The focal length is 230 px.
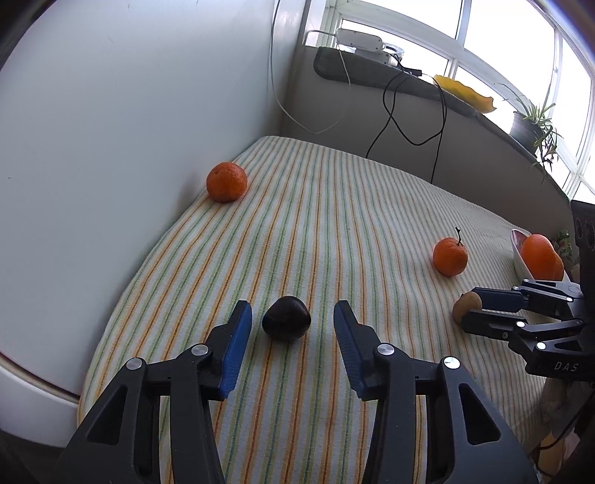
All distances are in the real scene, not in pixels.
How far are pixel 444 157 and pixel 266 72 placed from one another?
48.0cm

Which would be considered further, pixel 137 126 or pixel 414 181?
pixel 414 181

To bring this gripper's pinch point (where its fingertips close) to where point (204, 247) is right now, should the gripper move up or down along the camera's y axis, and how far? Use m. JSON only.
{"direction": "up", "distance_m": 0.035}

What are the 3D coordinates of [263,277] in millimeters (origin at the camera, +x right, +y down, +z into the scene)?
(-19, 19, 149)

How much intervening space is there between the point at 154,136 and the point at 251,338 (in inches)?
5.71

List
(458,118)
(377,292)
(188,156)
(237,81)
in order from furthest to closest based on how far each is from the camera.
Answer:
1. (458,118)
2. (237,81)
3. (188,156)
4. (377,292)

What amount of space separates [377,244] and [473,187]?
0.571m

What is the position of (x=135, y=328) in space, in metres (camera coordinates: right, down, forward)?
(-0.092, 0.047, 0.104)

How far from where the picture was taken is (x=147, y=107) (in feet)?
0.336

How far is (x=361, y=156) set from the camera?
51.2 centimetres

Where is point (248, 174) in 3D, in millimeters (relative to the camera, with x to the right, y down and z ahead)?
(-48, -80, 239)

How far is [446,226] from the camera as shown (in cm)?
24.1

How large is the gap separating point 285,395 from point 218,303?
0.212ft

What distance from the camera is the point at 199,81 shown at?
0.143 metres

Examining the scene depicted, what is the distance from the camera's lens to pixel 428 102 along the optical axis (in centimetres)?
38.7

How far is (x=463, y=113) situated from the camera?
0.376 m

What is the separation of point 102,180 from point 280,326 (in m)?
0.126

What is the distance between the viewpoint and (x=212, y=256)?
152mm

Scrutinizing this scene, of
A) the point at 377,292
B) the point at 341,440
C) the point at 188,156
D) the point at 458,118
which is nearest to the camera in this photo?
the point at 341,440

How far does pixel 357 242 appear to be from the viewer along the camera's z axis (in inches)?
7.42

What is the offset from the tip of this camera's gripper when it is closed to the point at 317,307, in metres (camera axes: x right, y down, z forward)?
(0.015, 0.002, 0.008)

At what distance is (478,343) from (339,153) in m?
0.316

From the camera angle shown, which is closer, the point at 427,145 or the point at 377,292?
the point at 377,292

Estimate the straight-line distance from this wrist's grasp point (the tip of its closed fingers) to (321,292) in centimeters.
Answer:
2.6

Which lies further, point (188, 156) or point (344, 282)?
point (188, 156)

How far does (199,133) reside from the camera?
18.0 centimetres

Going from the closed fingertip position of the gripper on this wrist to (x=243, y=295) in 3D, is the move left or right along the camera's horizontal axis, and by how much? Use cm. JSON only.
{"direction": "left", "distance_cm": 3.0}
